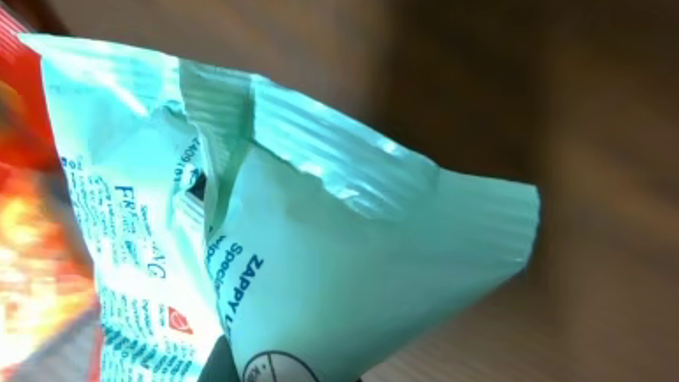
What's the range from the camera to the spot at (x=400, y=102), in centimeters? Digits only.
19.9
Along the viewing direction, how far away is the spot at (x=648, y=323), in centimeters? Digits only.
19.8
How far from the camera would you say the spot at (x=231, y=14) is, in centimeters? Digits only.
20.1
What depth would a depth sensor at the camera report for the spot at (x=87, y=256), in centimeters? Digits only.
18.8
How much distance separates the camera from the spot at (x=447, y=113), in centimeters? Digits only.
19.7
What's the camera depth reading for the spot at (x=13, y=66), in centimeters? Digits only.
19.6
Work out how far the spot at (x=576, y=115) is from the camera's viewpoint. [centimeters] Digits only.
19.3
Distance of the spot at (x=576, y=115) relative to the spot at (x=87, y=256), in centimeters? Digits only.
16.9
